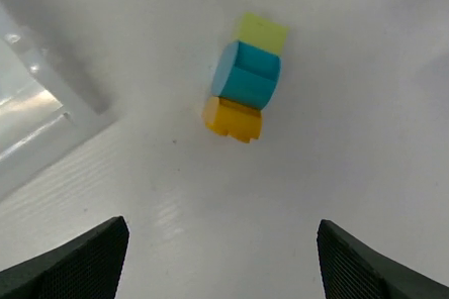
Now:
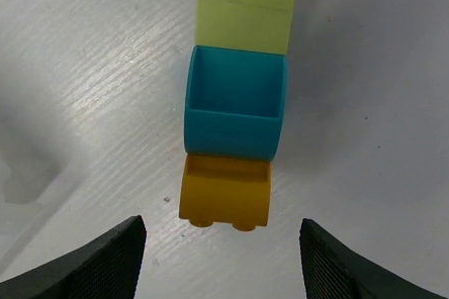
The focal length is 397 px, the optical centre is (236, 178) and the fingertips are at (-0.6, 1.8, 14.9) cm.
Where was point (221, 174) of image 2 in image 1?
[236, 109]
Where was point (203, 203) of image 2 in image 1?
[226, 121]
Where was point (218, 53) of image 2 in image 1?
[248, 47]
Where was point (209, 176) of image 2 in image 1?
[231, 108]
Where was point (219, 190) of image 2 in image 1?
[235, 116]
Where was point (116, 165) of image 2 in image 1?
[148, 111]
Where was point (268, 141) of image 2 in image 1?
[265, 96]
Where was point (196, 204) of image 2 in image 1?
[222, 121]
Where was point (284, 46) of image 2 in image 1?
[280, 52]
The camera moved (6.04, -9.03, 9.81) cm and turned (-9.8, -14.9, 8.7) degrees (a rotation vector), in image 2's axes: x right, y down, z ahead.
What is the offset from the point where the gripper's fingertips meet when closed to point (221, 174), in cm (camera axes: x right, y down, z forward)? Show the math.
In image 1: (236, 109)
Lens distortion: small
With the camera's turn undone = (236, 109) rotated by (9.8, 14.9, -8.7) degrees = (327, 25)
Shift in y = 25 - 174 = -149 px
Pixels from centre = 25 - 178 = -153 px
Depth = (focal length * move down - pixels from centre * move ahead) / shift = (397 * (-9.03) - (-153) * 9.81) / (-149) = (-3584.91 - (-1500.93)) / (-149) = -2083.98 / (-149) = 14.0 cm
Right of the camera = (x - centre x) * depth / focal length = (221 - 236) * 14.0 / 397 = -0.5 cm
Down from the camera = (y - centre y) * depth / focal length = (174 - 178) * 14.0 / 397 = -0.1 cm
From the fingertips = (right, down, depth) - fingertips = (-0.5, -0.1, 14.0) - (-0.6, 1.8, 14.9) = (0.1, -1.9, -0.9) cm
Would the fingertips close on that exact spot? no
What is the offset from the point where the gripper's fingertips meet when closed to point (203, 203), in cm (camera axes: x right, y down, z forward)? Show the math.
In image 1: (226, 121)
Lens distortion: small
With the camera's turn undone = (226, 121) rotated by (9.8, 14.9, -8.7) degrees = (318, 41)
Shift in y = 41 - 203 = -162 px
Pixels from centre = 41 - 178 = -137 px
Depth = (focal length * move down - pixels from centre * move ahead) / shift = (397 * (-9.03) - (-137) * 9.81) / (-162) = (-3584.91 - (-1343.97)) / (-162) = -2240.94 / (-162) = 13.8 cm
Right of the camera = (x - centre x) * depth / focal length = (203 - 236) * 13.8 / 397 = -1.1 cm
Down from the camera = (y - centre y) * depth / focal length = (203 - 178) * 13.8 / 397 = 0.9 cm
From the fingertips = (right, down, depth) - fingertips = (-1.1, 0.9, 13.8) - (-0.6, 1.8, 14.9) = (-0.5, -0.9, -1.1) cm
Would the fingertips close on that exact spot? maybe
